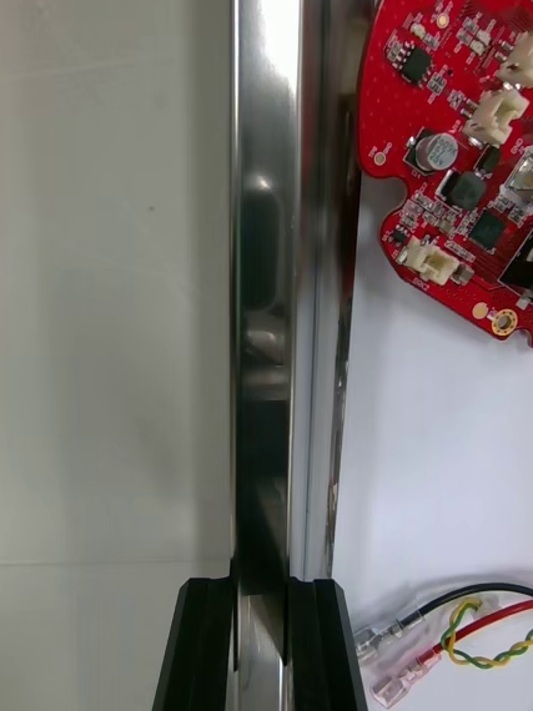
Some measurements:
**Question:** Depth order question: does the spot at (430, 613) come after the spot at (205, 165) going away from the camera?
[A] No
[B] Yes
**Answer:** B

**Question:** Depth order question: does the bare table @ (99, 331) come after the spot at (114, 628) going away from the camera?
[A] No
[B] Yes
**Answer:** A

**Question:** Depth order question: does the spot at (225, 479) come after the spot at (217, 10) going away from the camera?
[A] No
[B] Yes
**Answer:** B

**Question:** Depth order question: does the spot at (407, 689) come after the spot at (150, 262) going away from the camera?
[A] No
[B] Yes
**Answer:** B

